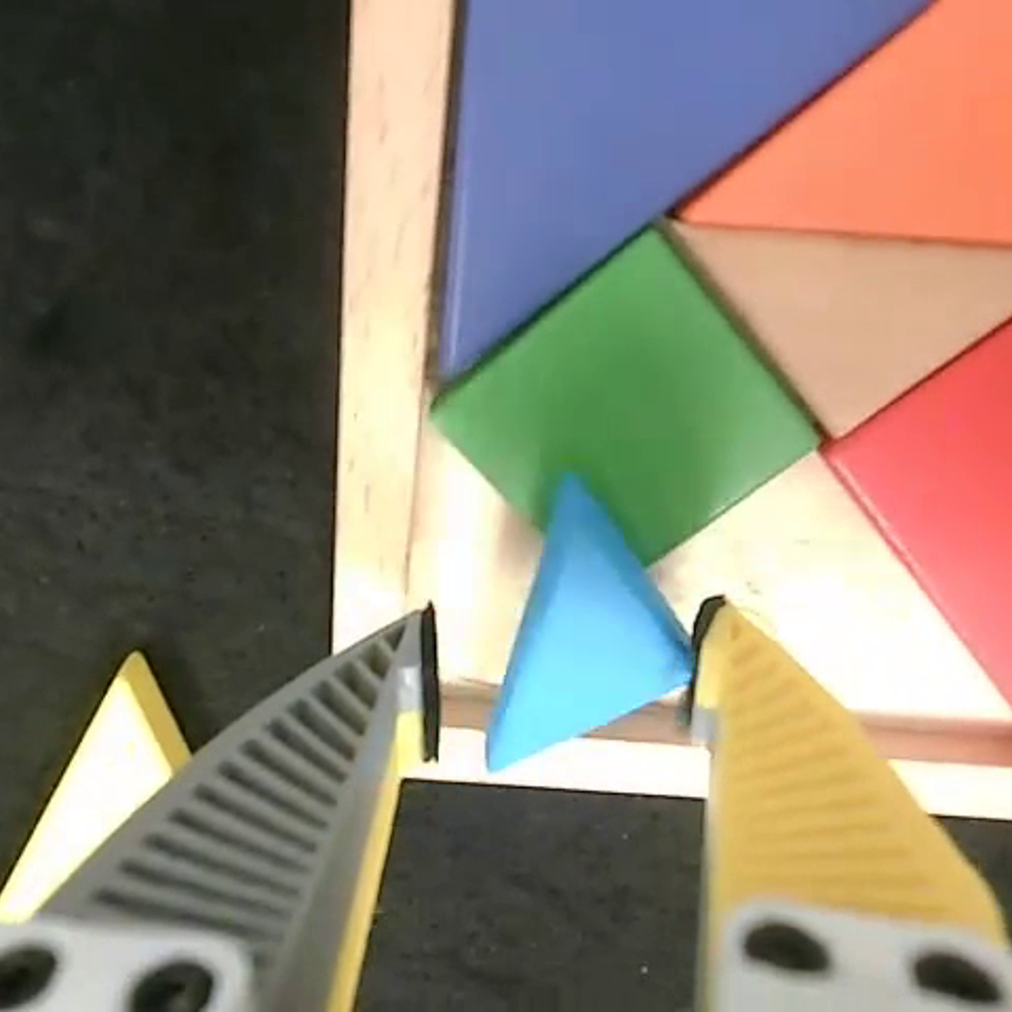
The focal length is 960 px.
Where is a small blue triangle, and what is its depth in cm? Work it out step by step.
Location: (585, 614)
Endpoints: (521, 620), (691, 669)
Size in the image = sqrt((691 - 521)**2 + (669 - 620)**2) = 177 px
Actual size ~ 2.2 cm
Distance from the camera = focal length * actual size / size in the image = 960 * 2.2 / 177 = 11.9 cm
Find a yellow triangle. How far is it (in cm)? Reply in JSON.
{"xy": [89, 798], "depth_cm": 15.6}
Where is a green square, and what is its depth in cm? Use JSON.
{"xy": [631, 401], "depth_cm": 11.7}
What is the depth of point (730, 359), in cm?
11.5
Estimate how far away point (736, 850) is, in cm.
8.6
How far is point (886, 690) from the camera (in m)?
0.14
